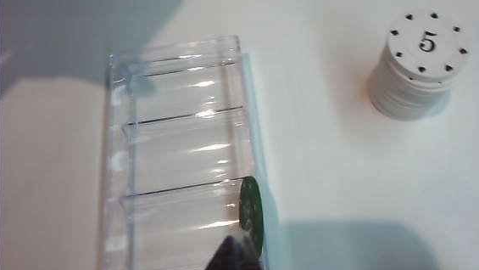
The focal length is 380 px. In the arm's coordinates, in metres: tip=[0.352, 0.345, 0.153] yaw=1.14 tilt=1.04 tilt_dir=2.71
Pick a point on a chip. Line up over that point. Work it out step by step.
Chip: pixel (252, 216)
Going straight down, the gripper lands at: (255, 265)
Offset right in the image ≈ -0.002 m
Offset up in the image ≈ 0.018 m
Image right, in the arm's axes = (cos(yaw), sin(yaw)) = (cos(1.14), sin(1.14)) = (0.418, 0.909)
Image up, in the arm's axes = (-sin(yaw), cos(yaw)) = (-0.909, 0.418)
Move = offset right × image right + offset up × image up = -0.002 × (0.418, 0.909) + 0.018 × (-0.909, 0.418) = (-0.017, 0.006) m
New position = tip + move = (0.352, 0.345) + (-0.017, 0.006) = (0.335, 0.351) m
Length of the move = √((-0.017)² + 0.006²) = 0.018 m
Already lined up (within 0.02 m)? 0.018 < 0.02, so yes
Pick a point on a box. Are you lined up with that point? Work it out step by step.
Box: pixel (175, 115)
Going straight down, the gripper lands at: (255, 265)
Offset right in the image ≈ -0.052 m
Offset up in the image ≈ 0.080 m
Image right, in the arm's axes = (cos(yaw), sin(yaw)) = (cos(1.14), sin(1.14)) = (0.418, 0.909)
Image up, in the arm's axes = (-sin(yaw), cos(yaw)) = (-0.909, 0.418)
Move = offset right × image right + offset up × image up = -0.052 × (0.418, 0.909) + 0.080 × (-0.909, 0.418) = (-0.094, -0.014) m
New position = tip + move = (0.352, 0.345) + (-0.094, -0.014) = (0.258, 0.331) m
Length of the move = √((-0.094)² + (-0.014)²) = 0.095 m
Lined up (within 0.02 m)? 0.095 ≥ 0.02, so no
